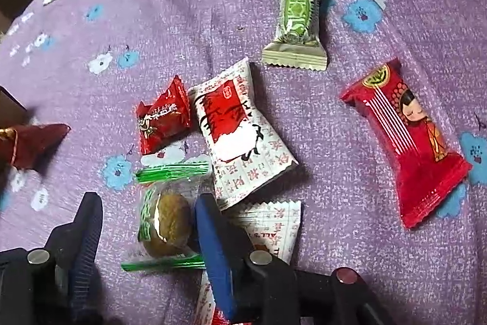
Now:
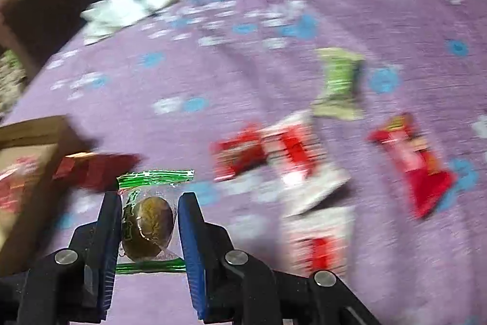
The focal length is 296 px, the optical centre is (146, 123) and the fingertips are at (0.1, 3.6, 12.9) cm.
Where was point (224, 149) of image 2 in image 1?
[147, 113]
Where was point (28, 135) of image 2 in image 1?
out of view
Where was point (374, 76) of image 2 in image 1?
[347, 9]
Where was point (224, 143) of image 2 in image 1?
[149, 106]
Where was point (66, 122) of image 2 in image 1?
[5, 92]
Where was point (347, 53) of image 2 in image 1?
out of view
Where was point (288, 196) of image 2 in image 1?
[215, 182]
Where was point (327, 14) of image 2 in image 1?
out of view
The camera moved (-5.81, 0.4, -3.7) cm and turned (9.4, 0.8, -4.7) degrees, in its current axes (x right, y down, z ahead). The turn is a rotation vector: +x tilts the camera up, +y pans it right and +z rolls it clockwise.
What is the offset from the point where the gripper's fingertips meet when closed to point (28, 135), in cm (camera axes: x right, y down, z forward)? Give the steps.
Same point in image 1: out of view, so can't triangulate
Depth ≈ 35.0 cm
Right of the camera ≈ -14.9 cm
Down from the camera ≈ 1.5 cm
Offset = (right, down, depth) - fingertips = (-14.9, 1.5, 35.0) - (0.1, 3.6, 12.9) = (-15.0, -2.1, 22.1) cm
Is that point where the fingertips would close? no
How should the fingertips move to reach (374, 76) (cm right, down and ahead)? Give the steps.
Same point in image 1: (347, 9)
Lens distortion: too large to triangulate
Depth ≈ 16.5 cm
Right of the camera ≈ 16.4 cm
Down from the camera ≈ -3.4 cm
Offset = (right, down, depth) - fingertips = (16.4, -3.4, 16.5) - (0.1, 3.6, 12.9) = (16.3, -7.0, 3.6) cm
Is that point where the fingertips would close? no
